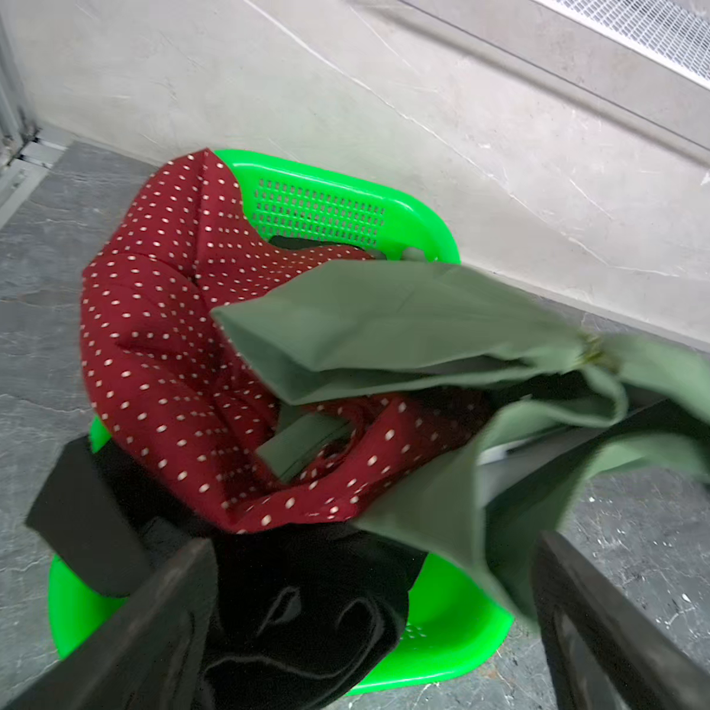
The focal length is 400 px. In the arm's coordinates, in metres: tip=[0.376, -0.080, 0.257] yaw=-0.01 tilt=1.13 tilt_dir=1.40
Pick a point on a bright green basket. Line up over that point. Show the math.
Bright green basket: pixel (311, 203)
Spot straight below the gripper: (265, 620)
Offset right in the picture ≈ -0.016 m, after correcting for the viewing angle (in raw pixels, the point is right of the landing spot)
Offset up in the picture ≈ 0.335 m
Picture right, in the arm's axes = (cos(yaw), sin(yaw)) = (cos(-0.01), sin(-0.01)) = (1.000, -0.010)
Picture up, in the arm's axes = (-sin(yaw), cos(yaw)) = (0.010, 1.000)
Move = offset right × picture right + offset up × picture up = -0.016 × (1.000, -0.010) + 0.335 × (0.010, 1.000) = (-0.013, 0.335) m
New position = tip + move = (0.376, -0.080) + (-0.013, 0.335) = (0.363, 0.255) m
Distance to move = √((-0.013)² + 0.335²) = 0.335 m
Lined up to begin with (within 0.02 m)? 0.335 ≥ 0.02, so no
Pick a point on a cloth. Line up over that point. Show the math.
Cloth: pixel (181, 403)
Spot straight below the gripper: (265, 620)
Offset right in the picture ≈ -0.074 m
Offset up in the picture ≈ 0.089 m
Picture right, in the arm's axes = (cos(yaw), sin(yaw)) = (cos(-0.01), sin(-0.01)) = (1.000, -0.010)
Picture up, in the arm's axes = (-sin(yaw), cos(yaw)) = (0.010, 1.000)
Move = offset right × picture right + offset up × picture up = -0.074 × (1.000, -0.010) + 0.089 × (0.010, 1.000) = (-0.073, 0.090) m
New position = tip + move = (0.376, -0.080) + (-0.073, 0.090) = (0.303, 0.010) m
Distance to move = √((-0.073)² + 0.090²) = 0.116 m
Lined up to begin with (within 0.02 m)? 0.116 ≥ 0.02, so no
